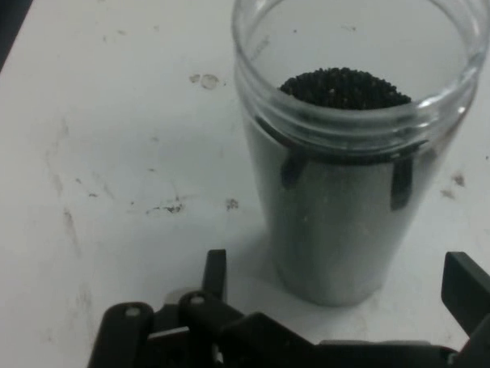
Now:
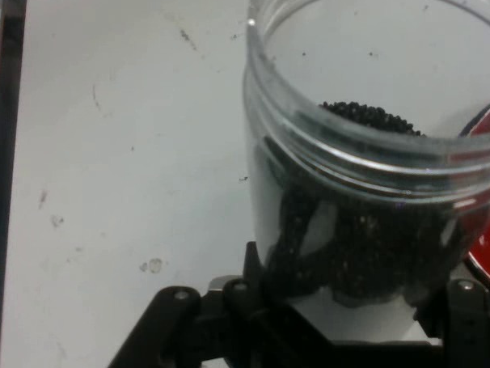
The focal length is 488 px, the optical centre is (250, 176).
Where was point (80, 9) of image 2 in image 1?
out of view
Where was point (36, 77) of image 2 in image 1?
out of view
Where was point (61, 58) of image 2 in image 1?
out of view
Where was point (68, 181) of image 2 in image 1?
out of view
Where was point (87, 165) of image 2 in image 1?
out of view
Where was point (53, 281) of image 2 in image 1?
[79, 54]
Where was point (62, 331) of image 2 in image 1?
[73, 109]
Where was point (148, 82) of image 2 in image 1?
out of view
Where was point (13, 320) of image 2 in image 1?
[15, 78]
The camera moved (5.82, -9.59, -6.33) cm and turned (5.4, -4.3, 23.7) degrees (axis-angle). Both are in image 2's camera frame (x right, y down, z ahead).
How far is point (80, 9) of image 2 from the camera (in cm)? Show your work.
Same point in image 1: out of view, so can't triangulate
Depth ≈ 60.8 cm
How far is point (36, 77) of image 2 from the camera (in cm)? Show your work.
Same point in image 1: out of view, so can't triangulate
Depth ≈ 57.9 cm
